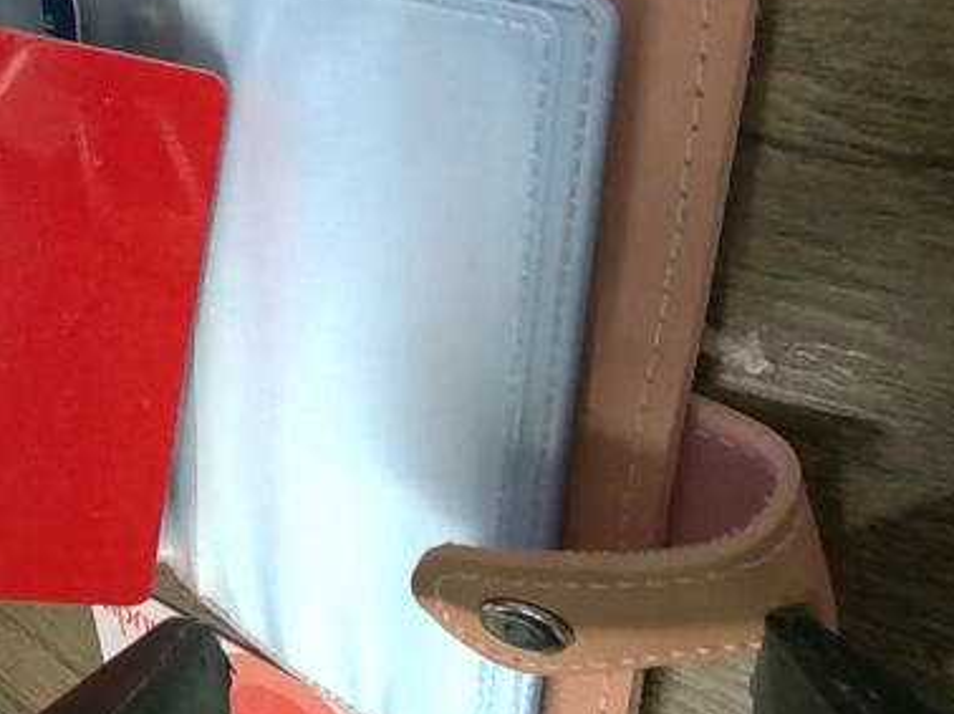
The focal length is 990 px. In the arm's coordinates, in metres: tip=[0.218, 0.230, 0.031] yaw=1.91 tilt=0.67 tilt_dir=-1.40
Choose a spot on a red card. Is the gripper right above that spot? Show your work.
Red card: pixel (31, 177)
Where the gripper would land: (607, 583)
Gap right in the picture ≈ -0.066 m
Gap up in the picture ≈ 0.042 m
Picture right, in the arm's axes = (cos(yaw), sin(yaw)) = (cos(1.91), sin(1.91)) = (-0.333, 0.943)
Picture up, in the arm's axes = (-sin(yaw), cos(yaw)) = (-0.943, -0.333)
Move = gap right × picture right + gap up × picture up = -0.066 × (-0.333, 0.943) + 0.042 × (-0.943, -0.333) = (-0.018, -0.076) m
Target = tip + move = (0.218, 0.230) + (-0.018, -0.076) = (0.200, 0.154) m
Length of the move = √((-0.018)² + (-0.076)²) = 0.078 m
Lined up (within 0.02 m)? 0.078 ≥ 0.02, so no
